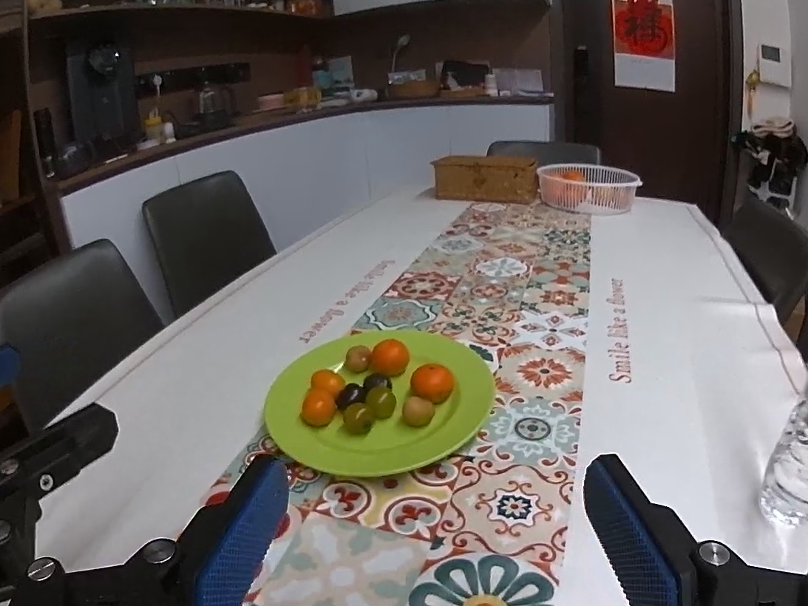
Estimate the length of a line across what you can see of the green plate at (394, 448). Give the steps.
Actual size ≈ 21.5 cm
Edges: (266, 423), (494, 382)
Size in the image = √((494 − 266)² + (423 − 382)²) = 232 px
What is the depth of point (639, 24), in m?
1.779
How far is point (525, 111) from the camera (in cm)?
181.9
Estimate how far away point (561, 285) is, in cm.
65.3
